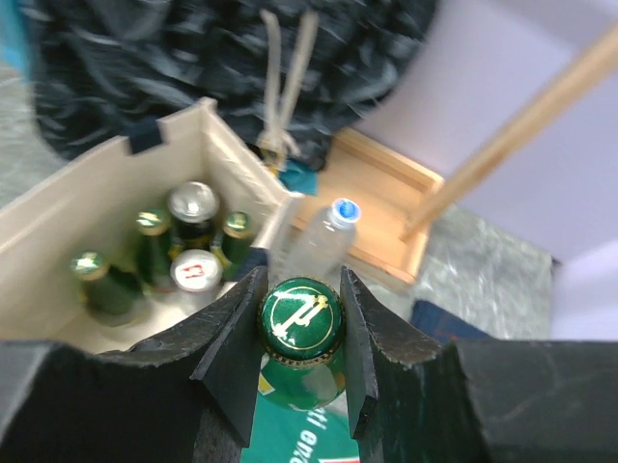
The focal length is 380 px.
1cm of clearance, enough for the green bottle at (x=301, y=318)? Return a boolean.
False
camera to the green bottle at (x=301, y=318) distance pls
11.4cm from the camera.
